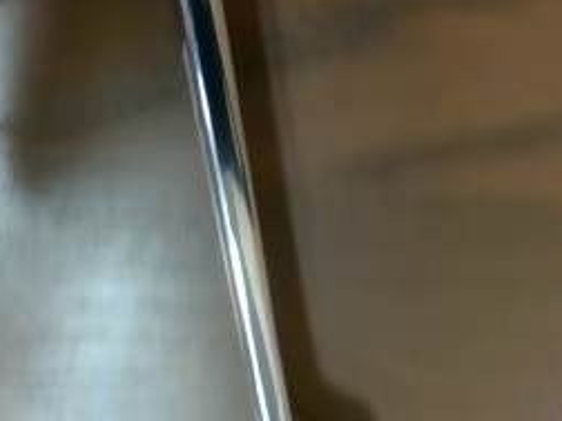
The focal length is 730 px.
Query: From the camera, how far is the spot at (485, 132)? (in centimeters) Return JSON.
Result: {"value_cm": 11}
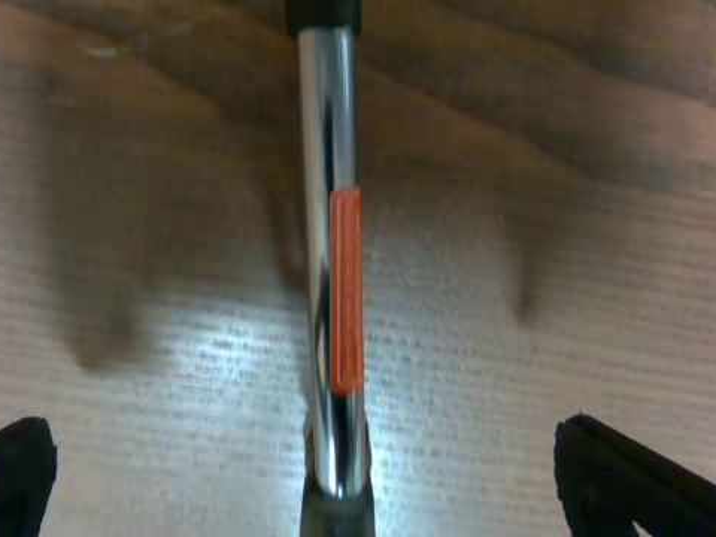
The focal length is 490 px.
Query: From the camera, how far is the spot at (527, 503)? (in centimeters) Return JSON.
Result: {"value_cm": 14}
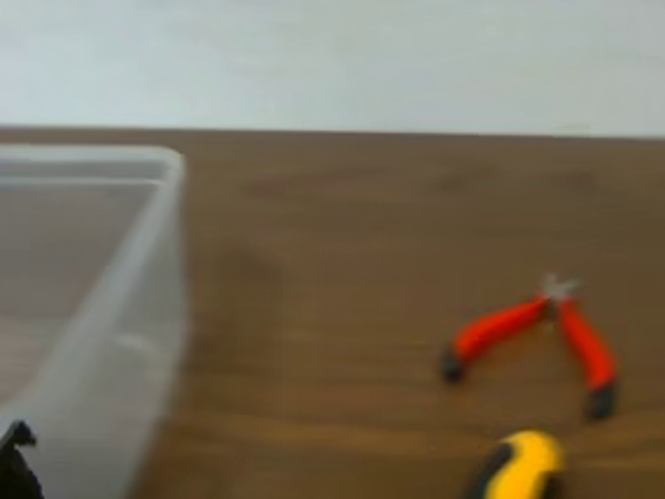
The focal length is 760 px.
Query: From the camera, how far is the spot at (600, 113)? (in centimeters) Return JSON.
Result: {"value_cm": 59}
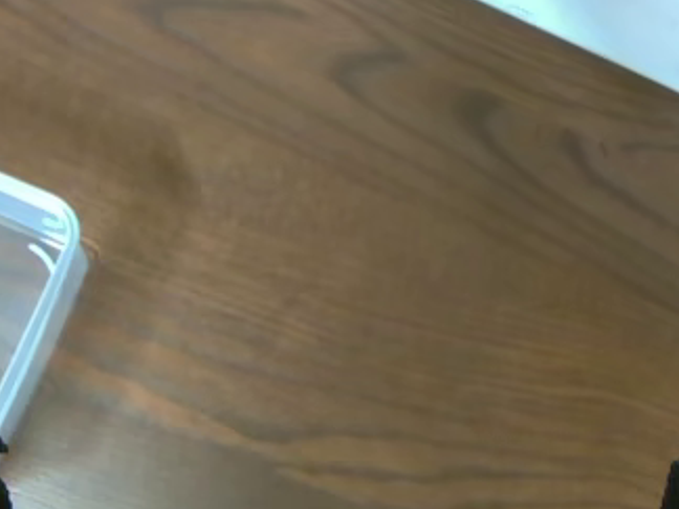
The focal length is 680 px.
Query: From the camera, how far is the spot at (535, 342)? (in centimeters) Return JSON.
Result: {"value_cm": 46}
